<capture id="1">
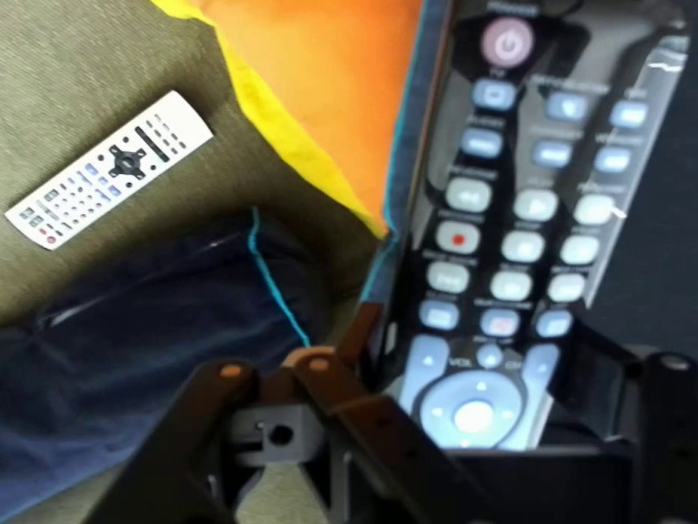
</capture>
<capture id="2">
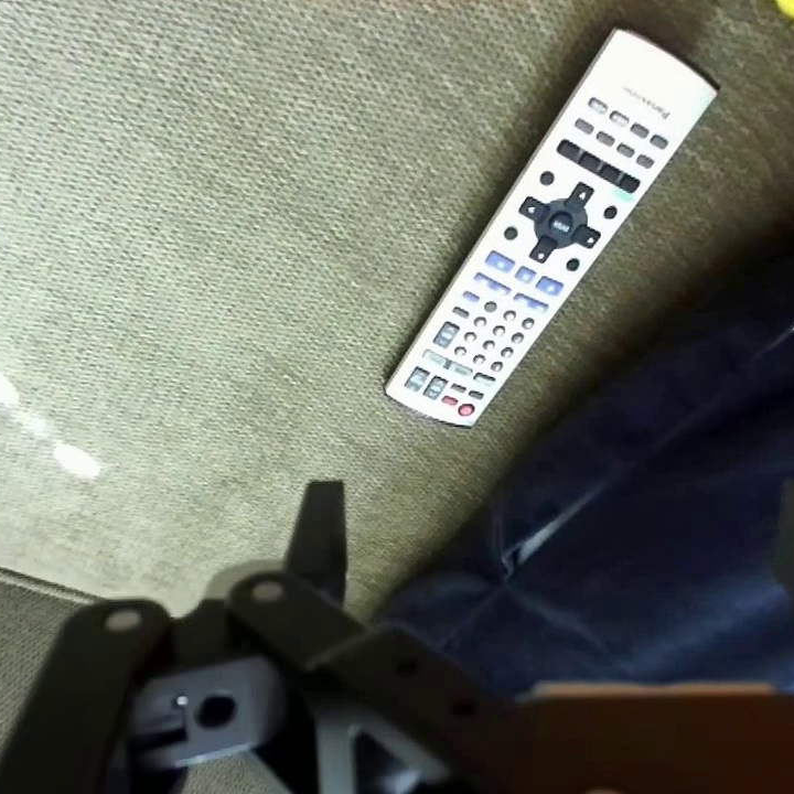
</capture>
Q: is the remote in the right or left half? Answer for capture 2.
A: right
